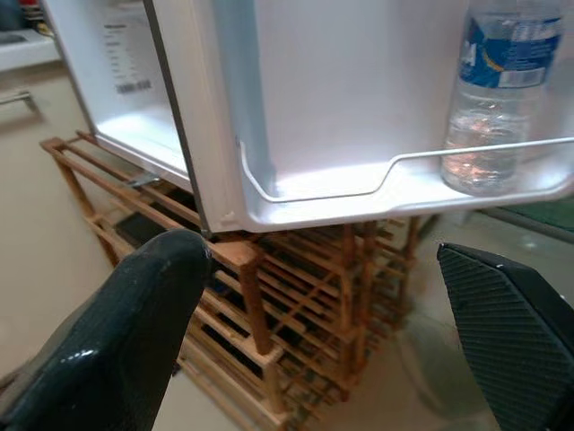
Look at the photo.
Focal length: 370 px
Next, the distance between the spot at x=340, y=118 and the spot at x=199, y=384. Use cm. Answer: roughly 84.0 cm
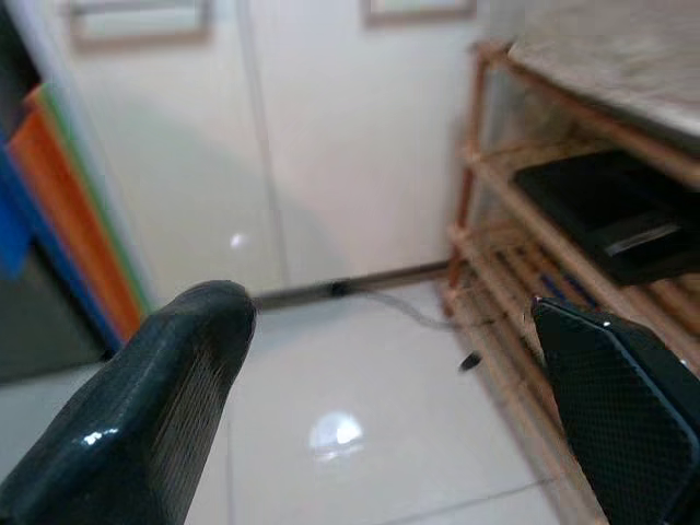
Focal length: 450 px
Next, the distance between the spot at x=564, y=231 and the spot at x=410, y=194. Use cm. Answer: roughly 38.0 cm
